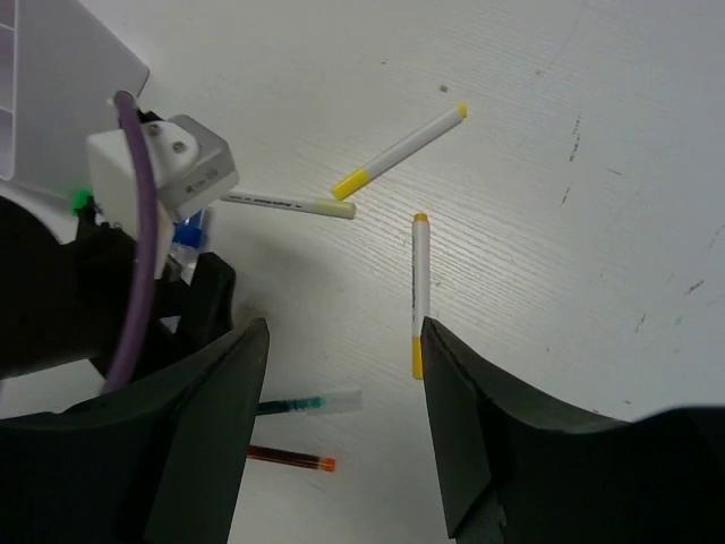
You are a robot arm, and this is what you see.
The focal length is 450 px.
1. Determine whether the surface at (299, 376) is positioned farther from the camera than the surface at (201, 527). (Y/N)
Y
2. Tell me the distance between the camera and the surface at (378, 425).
About 33.1cm
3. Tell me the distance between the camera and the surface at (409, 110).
About 35.6cm
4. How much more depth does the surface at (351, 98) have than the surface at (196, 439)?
About 27.9cm
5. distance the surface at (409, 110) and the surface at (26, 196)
About 36.4cm
